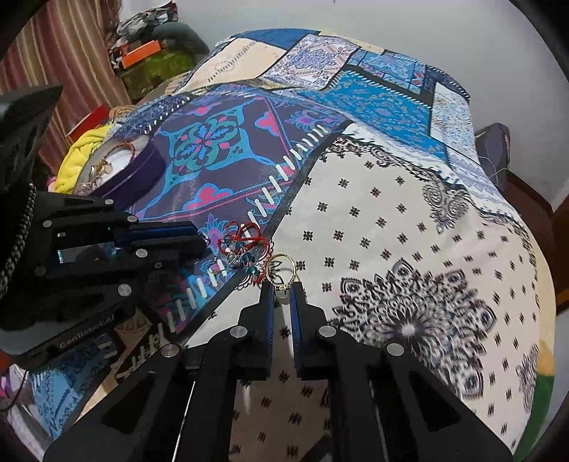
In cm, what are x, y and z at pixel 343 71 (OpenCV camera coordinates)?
(14.9, -37.3, 38.3)

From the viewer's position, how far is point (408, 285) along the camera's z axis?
0.115 meters

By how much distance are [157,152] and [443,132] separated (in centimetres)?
46.7

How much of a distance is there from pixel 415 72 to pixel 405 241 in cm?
53.8

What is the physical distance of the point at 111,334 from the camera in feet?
0.348

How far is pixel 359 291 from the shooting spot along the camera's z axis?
4.86 inches

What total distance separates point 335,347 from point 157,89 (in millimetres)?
1293

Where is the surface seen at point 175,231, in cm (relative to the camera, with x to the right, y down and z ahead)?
(-6.4, -0.2, 12.9)

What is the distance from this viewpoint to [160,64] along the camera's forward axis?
0.998 meters

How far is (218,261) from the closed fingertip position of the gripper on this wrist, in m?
0.046

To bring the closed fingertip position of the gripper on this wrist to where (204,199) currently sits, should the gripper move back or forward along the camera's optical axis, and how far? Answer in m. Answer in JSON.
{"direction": "forward", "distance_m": 0.030}

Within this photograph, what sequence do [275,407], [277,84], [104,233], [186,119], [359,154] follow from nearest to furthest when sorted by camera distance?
[275,407] < [104,233] < [359,154] < [186,119] < [277,84]

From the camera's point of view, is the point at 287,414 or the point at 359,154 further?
the point at 359,154

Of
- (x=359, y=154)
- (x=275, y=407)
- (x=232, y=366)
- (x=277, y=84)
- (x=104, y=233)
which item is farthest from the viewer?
(x=277, y=84)

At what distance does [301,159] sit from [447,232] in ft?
0.399

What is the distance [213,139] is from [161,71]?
1538 millimetres

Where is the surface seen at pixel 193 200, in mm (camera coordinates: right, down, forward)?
(-65, -27, 160)

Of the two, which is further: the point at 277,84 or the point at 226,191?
the point at 277,84

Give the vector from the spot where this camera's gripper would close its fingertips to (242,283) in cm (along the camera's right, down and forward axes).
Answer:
(-2.3, -0.6, 0.4)

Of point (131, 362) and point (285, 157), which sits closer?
point (131, 362)

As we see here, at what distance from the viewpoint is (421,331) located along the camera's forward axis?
0.088 meters

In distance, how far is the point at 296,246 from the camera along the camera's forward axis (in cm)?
14.1

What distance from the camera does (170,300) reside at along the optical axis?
12.5 centimetres

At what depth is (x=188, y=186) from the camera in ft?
0.543

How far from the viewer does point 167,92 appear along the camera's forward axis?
30.99 inches

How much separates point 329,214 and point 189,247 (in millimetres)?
93

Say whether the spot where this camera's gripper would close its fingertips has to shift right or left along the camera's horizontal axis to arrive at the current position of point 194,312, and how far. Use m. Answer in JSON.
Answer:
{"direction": "left", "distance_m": 0.051}
